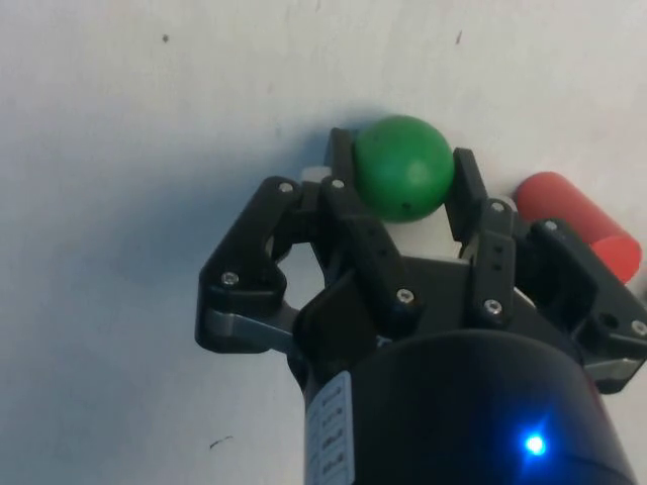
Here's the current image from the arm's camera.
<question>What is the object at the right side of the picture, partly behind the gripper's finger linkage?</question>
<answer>A red cylinder</answer>
<question>does the point at (567, 96) sit closer to the lens than the ball @ (403, 166) does</question>
<answer>No.</answer>
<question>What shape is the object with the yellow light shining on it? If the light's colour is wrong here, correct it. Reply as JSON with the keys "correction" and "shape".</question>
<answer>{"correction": "The light is blue, not yellow.", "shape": "rounded, like a cylinder"}</answer>
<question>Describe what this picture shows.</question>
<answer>A black robotic gripper with a glowing light holds a ball between its fingers above a pale surface, with a cylinder lying nearby.</answer>
